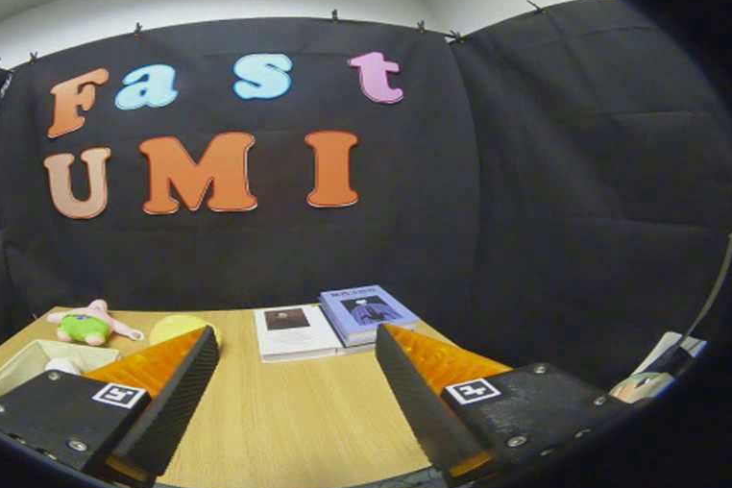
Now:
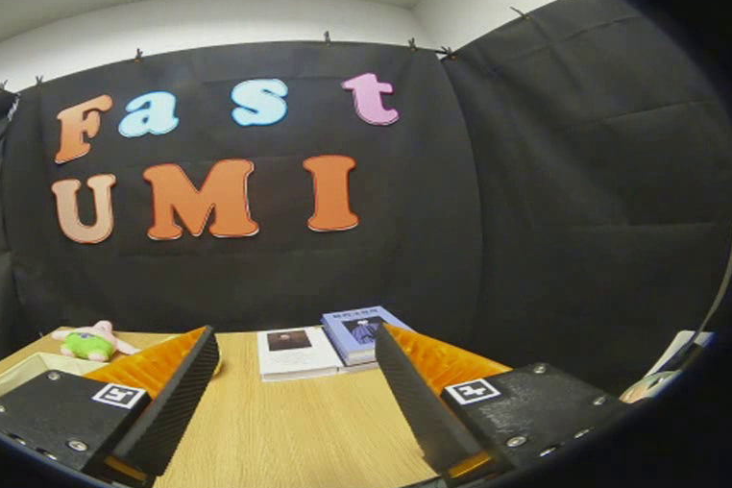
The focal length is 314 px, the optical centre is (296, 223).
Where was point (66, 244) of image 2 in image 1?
[59, 220]
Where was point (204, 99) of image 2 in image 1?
[204, 72]
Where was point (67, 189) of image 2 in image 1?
[60, 163]
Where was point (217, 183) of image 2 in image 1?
[216, 156]
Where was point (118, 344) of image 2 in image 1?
[114, 325]
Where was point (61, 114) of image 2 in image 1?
[56, 88]
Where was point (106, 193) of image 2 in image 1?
[100, 167]
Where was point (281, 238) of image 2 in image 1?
[280, 213]
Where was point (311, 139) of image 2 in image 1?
[314, 115]
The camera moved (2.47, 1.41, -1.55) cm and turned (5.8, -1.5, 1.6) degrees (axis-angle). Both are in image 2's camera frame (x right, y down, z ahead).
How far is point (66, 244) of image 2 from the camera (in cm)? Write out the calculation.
In image 1: (59, 220)
Lens distortion: too large to triangulate
Depth by eye ≈ 93.3 cm
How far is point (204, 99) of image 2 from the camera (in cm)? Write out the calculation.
In image 1: (204, 72)
Lens distortion: too large to triangulate
Depth by eye ≈ 100.6 cm
